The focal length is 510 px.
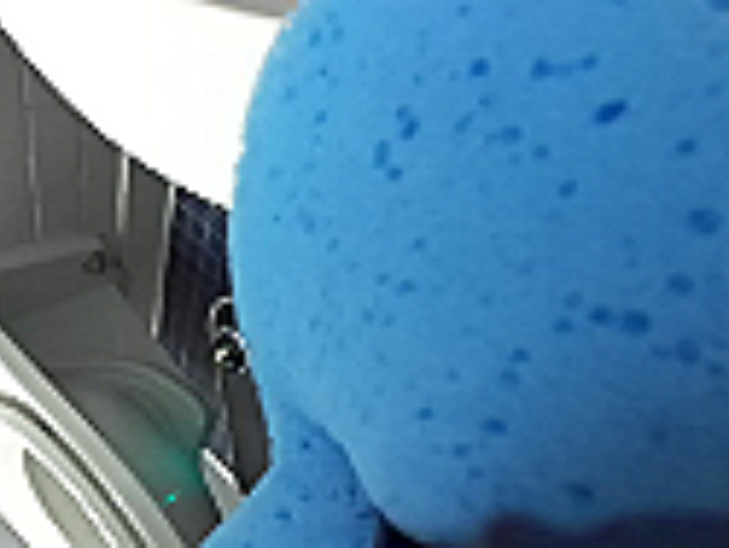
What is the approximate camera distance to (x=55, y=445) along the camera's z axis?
614mm

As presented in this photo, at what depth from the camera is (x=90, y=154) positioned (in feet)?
2.74

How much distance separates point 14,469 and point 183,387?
0.876 ft

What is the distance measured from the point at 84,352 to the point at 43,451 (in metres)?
0.30

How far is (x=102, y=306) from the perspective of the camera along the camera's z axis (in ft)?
3.18

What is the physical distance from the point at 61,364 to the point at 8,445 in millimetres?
185

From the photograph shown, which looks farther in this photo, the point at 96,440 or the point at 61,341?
the point at 61,341

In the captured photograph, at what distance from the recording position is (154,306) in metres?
1.22

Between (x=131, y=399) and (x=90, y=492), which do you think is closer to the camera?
(x=90, y=492)

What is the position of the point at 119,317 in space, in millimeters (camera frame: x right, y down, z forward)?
(-474, 85, 968)

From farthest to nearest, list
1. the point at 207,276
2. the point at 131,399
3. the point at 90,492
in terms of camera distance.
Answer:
the point at 207,276 > the point at 131,399 > the point at 90,492

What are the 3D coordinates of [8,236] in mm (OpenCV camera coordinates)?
(-579, -62, 807)

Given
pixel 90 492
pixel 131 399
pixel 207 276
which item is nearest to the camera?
pixel 90 492

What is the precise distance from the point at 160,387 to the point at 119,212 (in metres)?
0.35

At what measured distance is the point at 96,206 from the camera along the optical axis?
91.3cm

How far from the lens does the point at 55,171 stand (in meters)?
0.80

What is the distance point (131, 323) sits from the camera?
96.9 cm

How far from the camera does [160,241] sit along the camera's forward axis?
1093 millimetres

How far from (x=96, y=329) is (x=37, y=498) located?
299 mm

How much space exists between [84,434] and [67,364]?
268mm

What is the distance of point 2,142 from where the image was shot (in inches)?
28.00

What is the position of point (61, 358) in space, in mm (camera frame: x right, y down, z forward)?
(-519, 145, 852)

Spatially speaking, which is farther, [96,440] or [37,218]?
[37,218]
